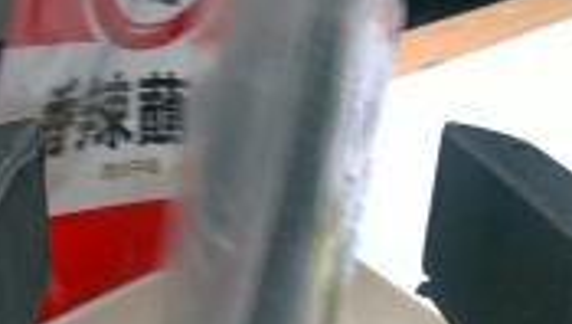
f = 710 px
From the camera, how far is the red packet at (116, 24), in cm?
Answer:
22.2 cm.
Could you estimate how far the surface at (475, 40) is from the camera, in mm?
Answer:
623 mm.
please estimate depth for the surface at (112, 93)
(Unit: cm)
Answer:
23.5 cm.
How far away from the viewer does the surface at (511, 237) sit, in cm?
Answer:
9.1 cm.
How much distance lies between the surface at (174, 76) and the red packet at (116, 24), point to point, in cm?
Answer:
4.1 cm.
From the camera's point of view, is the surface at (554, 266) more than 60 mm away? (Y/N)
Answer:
Y.
